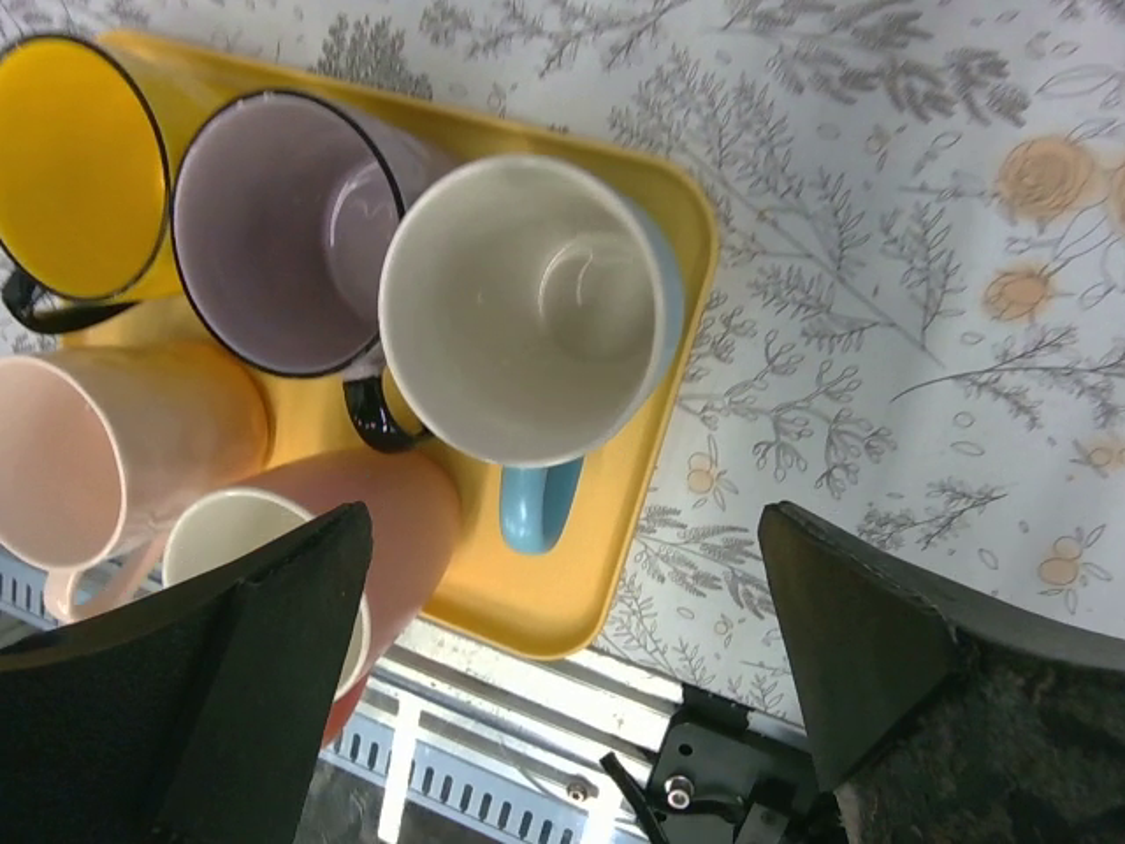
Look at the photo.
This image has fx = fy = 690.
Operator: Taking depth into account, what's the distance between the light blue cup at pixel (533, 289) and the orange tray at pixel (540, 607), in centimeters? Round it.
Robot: 15
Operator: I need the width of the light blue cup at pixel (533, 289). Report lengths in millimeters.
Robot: 81
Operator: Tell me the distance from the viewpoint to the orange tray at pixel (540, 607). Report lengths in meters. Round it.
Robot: 0.32
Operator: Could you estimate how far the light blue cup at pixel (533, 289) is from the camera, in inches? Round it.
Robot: 11
